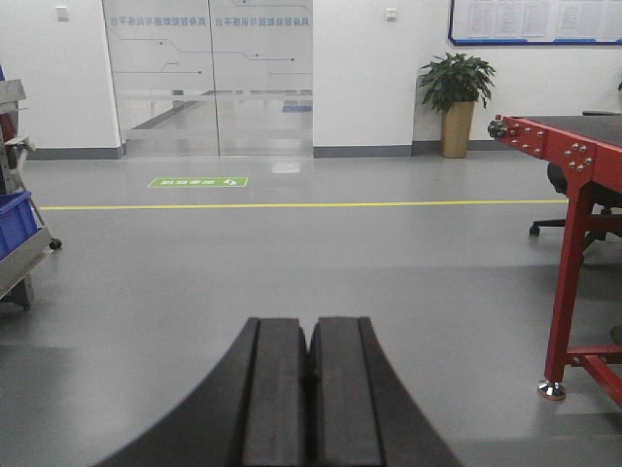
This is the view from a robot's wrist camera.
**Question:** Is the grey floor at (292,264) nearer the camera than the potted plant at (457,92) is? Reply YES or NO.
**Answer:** YES

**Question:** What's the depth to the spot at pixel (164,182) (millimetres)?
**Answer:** 3737 mm

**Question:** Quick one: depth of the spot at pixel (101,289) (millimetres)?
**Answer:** 2090 mm

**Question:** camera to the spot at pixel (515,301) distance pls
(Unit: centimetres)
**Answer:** 200.2 cm

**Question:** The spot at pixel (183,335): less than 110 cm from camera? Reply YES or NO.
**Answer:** NO

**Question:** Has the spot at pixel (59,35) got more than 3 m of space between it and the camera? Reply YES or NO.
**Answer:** YES

